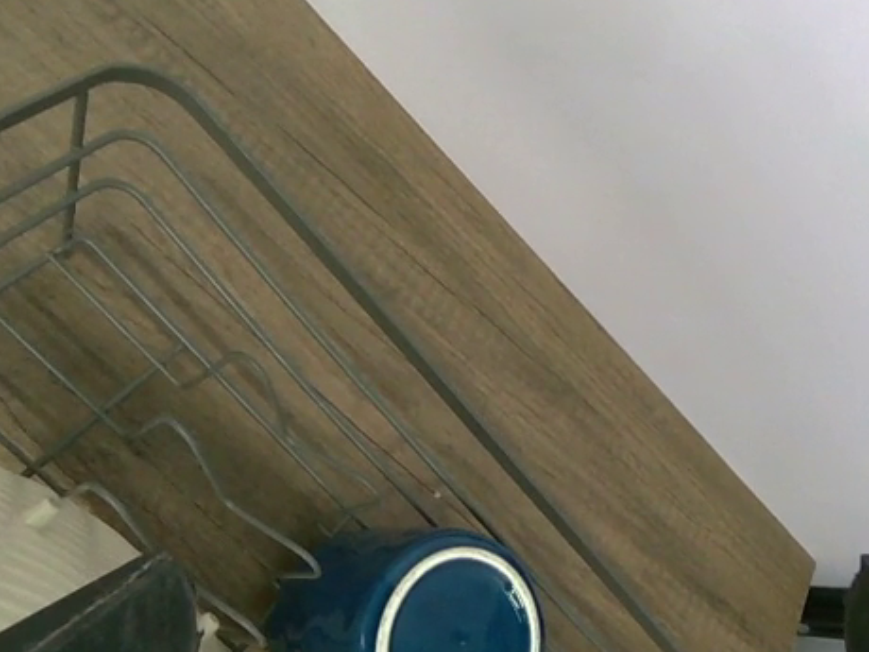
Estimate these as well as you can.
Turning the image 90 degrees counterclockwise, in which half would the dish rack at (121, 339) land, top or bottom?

bottom

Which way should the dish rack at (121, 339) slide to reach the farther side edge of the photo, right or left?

right

